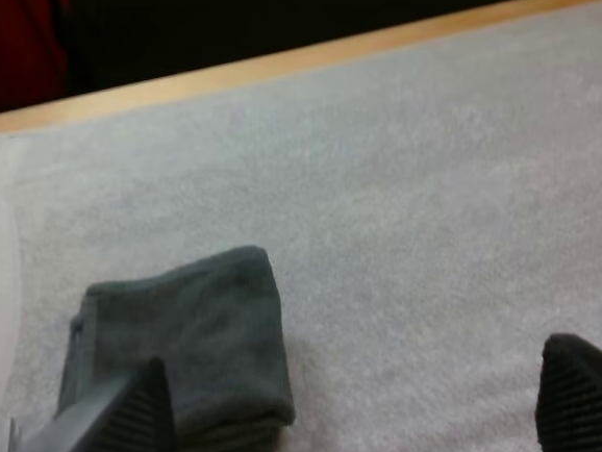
Q1. How far would I have to move to get from the surface at (599, 437) to the surface at (588, 190) in a straight line in cm?
A1. roughly 56.0 cm

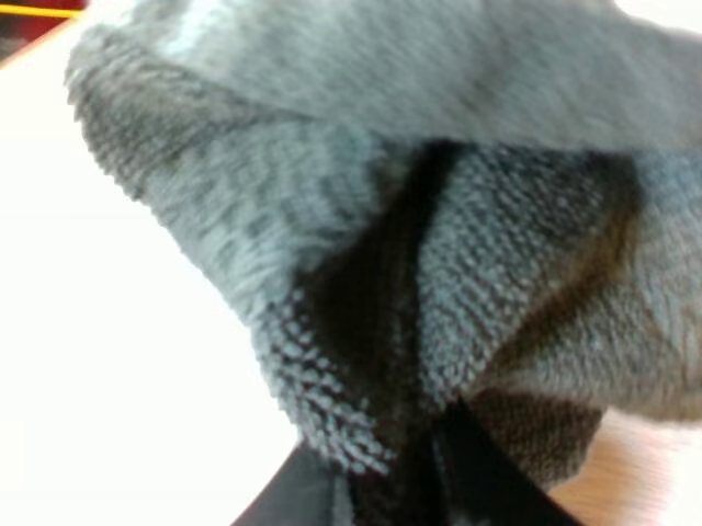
Q2. How far would I have to move to get from the surface at (676, 510) to the surface at (192, 301) in a straight line in cm?
A2. roughly 27.0 cm

